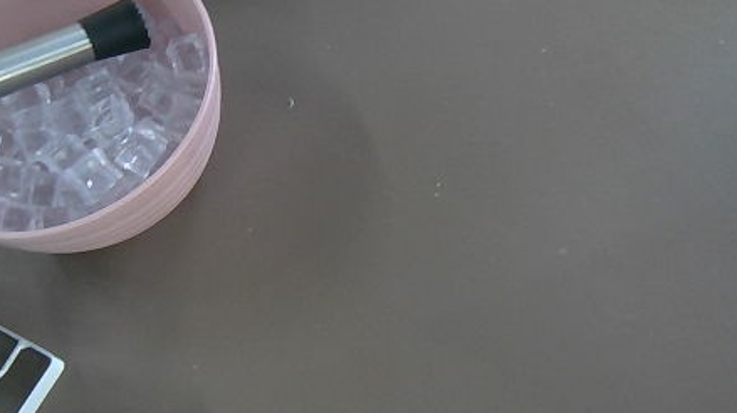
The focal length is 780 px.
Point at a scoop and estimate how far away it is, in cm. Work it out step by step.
Pixel: (113, 31)
Edges: (3, 49), (17, 88)
Apparent size = √((17 − 3)² + (88 − 49)²) = 41 px
Real size ≈ 2.3 cm
Distance from the camera = focal length × real size / apparent size = 780 × 2.3 / 41 = 43.8 cm
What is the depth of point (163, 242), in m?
0.516
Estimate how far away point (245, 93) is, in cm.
55.2
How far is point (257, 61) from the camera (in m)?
0.561
